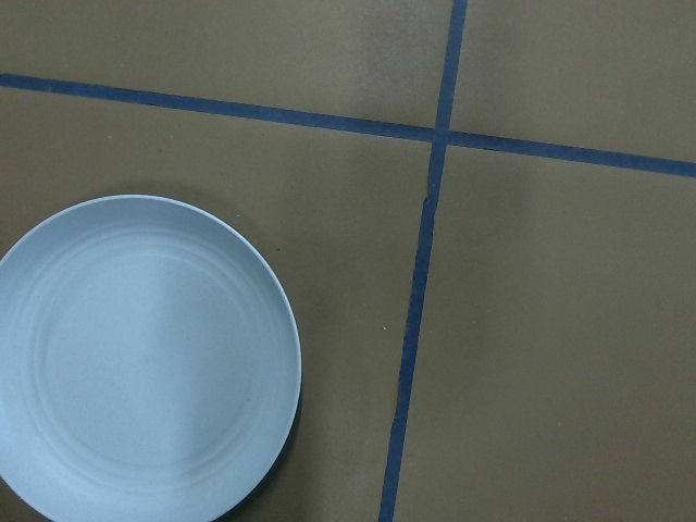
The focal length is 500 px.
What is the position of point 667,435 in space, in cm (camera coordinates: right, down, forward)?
(22.0, 12.2, 34.7)

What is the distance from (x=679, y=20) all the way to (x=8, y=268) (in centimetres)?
49.9

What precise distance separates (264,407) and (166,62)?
25.8cm

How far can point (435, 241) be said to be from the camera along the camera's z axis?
357 millimetres

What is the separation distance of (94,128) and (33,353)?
0.17 metres

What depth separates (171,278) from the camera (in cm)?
35.7

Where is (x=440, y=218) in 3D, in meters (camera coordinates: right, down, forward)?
(0.065, -0.029, 0.357)

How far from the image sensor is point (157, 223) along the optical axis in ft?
1.15

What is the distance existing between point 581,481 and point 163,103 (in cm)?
40.0

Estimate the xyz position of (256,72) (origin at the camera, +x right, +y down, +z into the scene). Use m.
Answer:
(-0.068, -0.136, 0.365)

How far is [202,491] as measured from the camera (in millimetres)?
345

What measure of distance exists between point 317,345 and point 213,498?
0.406ft

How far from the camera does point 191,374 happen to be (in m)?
0.35

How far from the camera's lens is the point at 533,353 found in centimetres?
35.2

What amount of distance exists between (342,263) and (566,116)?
190 mm

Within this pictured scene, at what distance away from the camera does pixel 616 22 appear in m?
0.36

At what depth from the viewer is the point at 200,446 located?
0.35m

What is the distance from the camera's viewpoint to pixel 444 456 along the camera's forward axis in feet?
1.15

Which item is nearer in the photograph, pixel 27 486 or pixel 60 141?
pixel 27 486
